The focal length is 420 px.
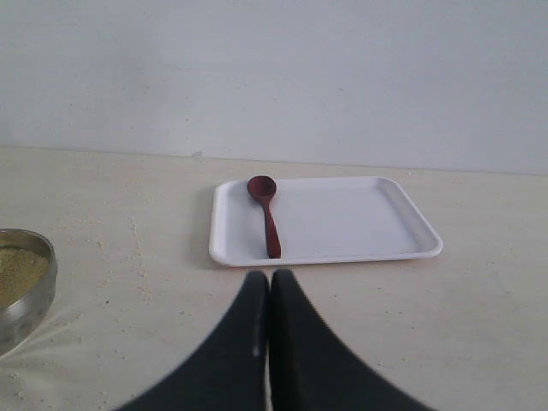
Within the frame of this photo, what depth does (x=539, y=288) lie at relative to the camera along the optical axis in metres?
0.430

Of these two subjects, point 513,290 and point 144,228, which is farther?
point 144,228

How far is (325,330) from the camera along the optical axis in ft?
0.281

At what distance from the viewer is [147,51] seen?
2.112 feet

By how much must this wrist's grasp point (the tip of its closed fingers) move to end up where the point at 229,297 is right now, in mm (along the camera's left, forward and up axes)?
(42, 297, -76)

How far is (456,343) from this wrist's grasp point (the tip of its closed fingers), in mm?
313

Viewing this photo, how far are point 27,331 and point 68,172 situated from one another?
369mm

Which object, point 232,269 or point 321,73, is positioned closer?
point 232,269

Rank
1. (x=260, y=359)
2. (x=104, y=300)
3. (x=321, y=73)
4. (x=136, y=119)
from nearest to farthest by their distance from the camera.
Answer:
(x=260, y=359) → (x=104, y=300) → (x=321, y=73) → (x=136, y=119)

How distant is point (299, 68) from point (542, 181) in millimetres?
400

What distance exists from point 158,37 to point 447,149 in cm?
46.9

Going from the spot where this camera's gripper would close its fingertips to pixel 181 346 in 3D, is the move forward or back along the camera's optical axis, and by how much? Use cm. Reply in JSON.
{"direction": "forward", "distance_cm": 24.4}

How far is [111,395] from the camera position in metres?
0.323

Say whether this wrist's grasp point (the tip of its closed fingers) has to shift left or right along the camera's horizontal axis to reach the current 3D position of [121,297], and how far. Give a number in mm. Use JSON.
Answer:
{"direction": "left", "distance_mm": 148}

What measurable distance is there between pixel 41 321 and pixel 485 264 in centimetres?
44.2

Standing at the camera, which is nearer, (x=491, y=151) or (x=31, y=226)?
(x=31, y=226)

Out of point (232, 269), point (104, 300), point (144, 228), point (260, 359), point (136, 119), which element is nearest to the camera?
point (260, 359)

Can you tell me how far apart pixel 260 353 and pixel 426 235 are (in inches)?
18.19

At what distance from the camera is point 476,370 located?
34.5cm

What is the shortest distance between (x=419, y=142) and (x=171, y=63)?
401 mm

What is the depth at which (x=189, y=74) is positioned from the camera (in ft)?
2.140

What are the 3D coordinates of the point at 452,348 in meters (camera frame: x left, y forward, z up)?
(-0.154, 0.364, -0.137)

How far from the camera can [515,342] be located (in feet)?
1.209

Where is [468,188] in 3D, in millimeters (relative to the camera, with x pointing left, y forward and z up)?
(-286, 619, -1)

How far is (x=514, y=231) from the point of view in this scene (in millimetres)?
521

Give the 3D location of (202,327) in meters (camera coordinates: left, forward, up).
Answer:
(0.063, 0.382, -0.126)

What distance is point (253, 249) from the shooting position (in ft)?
1.582
